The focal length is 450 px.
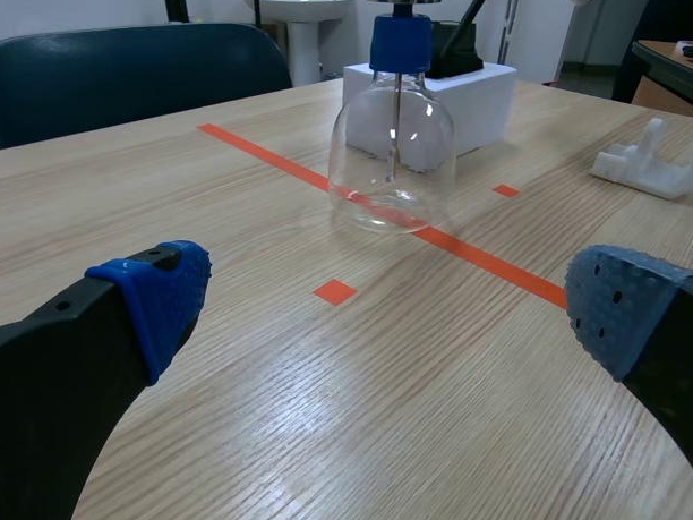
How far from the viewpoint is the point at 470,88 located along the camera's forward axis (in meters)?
0.43

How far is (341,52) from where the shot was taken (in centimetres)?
262.2

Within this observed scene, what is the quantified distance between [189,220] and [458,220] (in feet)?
0.72

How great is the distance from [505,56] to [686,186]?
250.9 centimetres

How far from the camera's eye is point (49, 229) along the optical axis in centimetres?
34.1

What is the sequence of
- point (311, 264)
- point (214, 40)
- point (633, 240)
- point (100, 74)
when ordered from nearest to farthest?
point (311, 264) → point (633, 240) → point (100, 74) → point (214, 40)

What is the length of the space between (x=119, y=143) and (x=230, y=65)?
30.7cm

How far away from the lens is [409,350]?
0.824 feet

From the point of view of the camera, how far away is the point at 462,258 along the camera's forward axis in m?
0.33

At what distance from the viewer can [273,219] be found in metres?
0.36

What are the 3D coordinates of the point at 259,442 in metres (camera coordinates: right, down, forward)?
(-0.040, 0.084, 0.202)

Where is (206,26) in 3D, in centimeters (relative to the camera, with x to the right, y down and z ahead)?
(-22.1, -36.9, 70.3)

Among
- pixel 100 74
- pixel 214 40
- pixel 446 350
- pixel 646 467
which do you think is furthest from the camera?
pixel 214 40

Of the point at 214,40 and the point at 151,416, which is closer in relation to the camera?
the point at 151,416

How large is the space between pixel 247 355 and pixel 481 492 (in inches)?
5.29

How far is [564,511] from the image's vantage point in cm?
18.1

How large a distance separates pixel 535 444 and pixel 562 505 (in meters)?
0.03

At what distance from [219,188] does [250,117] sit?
0.20 metres

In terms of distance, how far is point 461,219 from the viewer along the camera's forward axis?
14.63 inches

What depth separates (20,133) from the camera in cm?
56.4

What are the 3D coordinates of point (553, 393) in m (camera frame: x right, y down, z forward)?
(0.107, 0.069, 0.229)

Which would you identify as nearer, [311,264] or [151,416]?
[151,416]

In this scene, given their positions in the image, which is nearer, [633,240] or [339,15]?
[633,240]
